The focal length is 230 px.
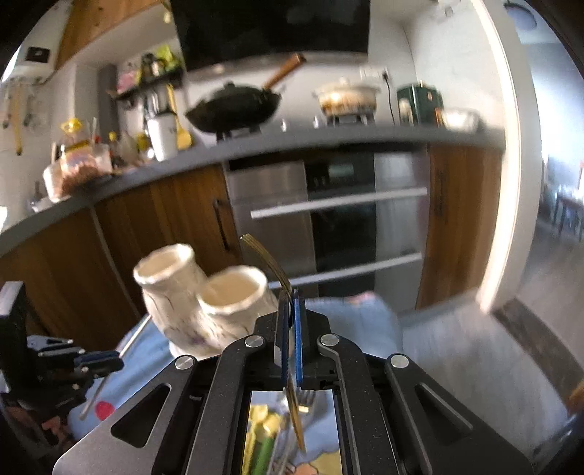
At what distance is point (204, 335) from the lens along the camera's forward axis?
0.23 metres

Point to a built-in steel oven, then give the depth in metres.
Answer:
(339, 216), 0.603 metres

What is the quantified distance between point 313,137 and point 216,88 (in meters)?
0.77

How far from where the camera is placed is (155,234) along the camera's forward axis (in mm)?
567

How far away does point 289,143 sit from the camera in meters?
0.49

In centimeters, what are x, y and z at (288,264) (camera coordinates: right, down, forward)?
(-1.1, 6.6, 64.7)

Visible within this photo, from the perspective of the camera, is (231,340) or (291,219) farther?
(291,219)

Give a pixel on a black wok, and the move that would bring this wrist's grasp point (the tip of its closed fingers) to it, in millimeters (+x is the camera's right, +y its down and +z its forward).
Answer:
[234, 106], offset (-183, -459, 465)

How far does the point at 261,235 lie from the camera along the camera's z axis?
23.75 inches

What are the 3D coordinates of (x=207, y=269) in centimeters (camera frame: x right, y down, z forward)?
(-25.2, 8.0, 62.7)

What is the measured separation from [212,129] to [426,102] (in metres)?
0.97

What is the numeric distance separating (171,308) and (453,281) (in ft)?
3.25

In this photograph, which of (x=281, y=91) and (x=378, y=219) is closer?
(x=378, y=219)

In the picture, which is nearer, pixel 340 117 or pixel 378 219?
pixel 378 219

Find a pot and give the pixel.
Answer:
(347,97)

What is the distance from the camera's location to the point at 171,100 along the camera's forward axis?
0.81m

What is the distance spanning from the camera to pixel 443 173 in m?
0.57

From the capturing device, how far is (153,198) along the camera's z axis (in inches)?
20.69

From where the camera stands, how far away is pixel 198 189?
535mm

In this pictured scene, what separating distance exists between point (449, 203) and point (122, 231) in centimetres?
106.4
